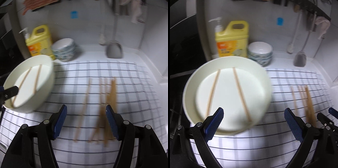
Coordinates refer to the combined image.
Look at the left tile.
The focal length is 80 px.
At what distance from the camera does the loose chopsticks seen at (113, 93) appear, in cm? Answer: 26.8 cm
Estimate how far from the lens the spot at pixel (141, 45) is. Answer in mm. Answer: 386 mm
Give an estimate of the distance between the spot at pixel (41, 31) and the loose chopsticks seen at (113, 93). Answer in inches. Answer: 18.2 in
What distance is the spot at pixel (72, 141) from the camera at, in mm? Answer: 179 mm
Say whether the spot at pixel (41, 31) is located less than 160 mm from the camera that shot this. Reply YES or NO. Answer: NO
